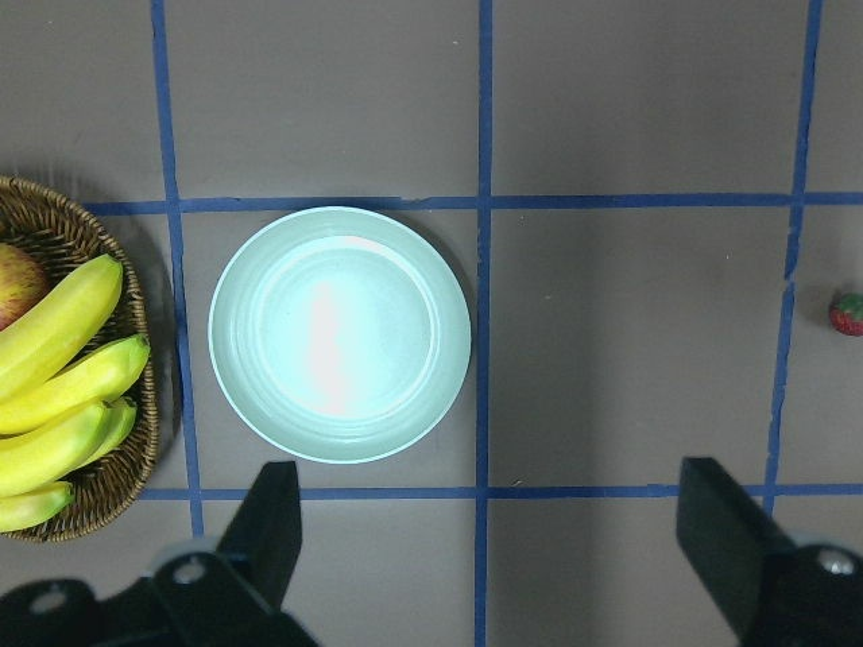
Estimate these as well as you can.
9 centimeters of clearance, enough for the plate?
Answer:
no
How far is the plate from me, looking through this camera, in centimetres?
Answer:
Looks like 49.5 centimeters.
